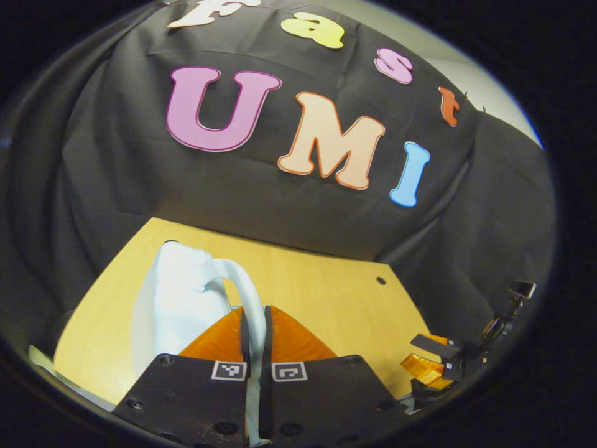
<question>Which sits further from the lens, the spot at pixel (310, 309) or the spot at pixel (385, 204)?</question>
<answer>The spot at pixel (385, 204)</answer>
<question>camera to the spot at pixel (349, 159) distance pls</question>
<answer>58.4 cm</answer>
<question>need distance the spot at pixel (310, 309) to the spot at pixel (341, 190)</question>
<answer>43.3 cm</answer>
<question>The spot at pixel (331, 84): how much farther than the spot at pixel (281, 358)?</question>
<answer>36.3 cm</answer>
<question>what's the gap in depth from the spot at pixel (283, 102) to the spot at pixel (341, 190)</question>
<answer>19.4 cm</answer>
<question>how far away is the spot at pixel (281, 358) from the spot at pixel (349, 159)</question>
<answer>61.6 cm</answer>
